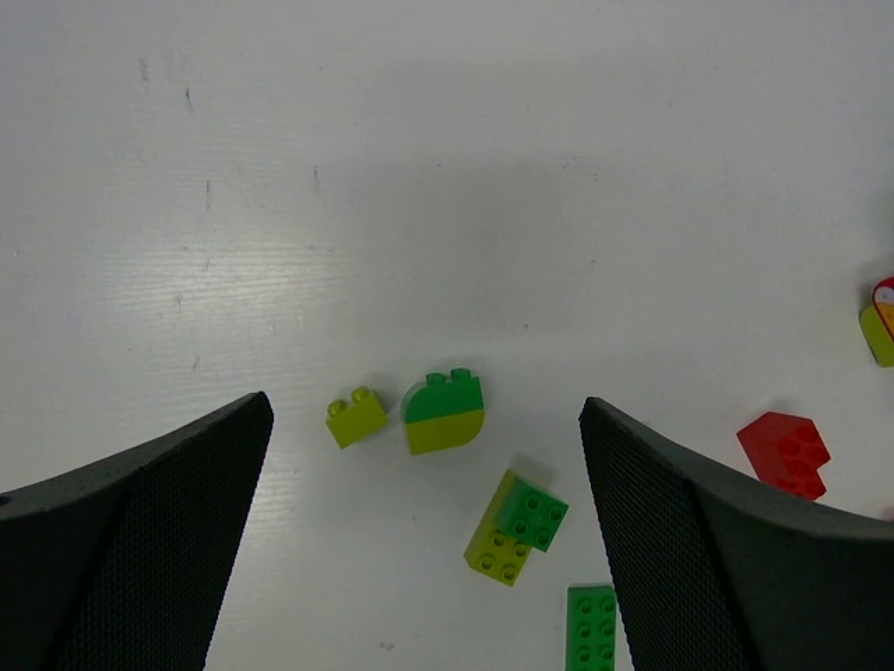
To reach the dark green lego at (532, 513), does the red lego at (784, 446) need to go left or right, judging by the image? Left.
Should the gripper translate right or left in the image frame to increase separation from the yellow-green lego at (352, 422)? Right.
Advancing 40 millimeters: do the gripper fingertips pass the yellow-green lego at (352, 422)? No.
